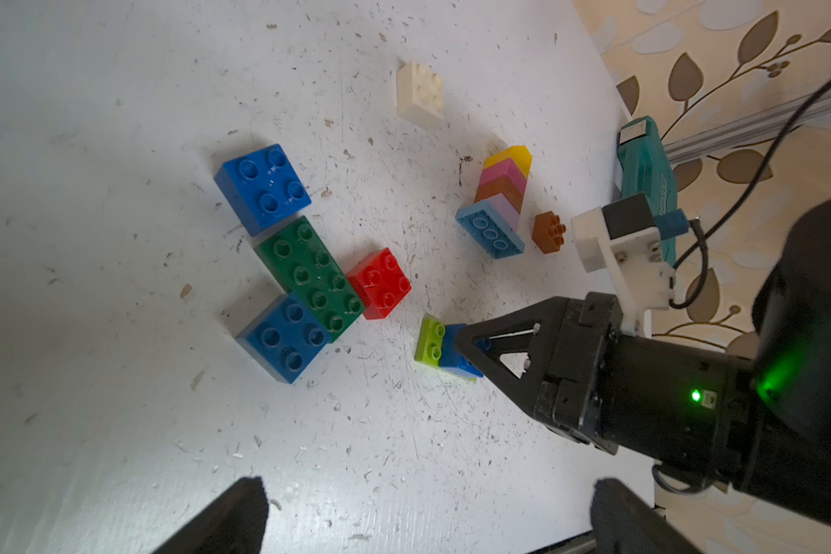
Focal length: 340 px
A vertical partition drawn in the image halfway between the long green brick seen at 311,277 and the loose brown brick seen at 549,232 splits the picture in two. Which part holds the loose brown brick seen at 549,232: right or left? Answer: right
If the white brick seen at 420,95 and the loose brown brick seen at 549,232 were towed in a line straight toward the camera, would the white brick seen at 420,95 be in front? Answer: yes
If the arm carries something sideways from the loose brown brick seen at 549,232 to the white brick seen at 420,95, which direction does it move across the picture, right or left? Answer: left
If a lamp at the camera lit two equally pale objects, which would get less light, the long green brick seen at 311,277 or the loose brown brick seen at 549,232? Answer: the loose brown brick
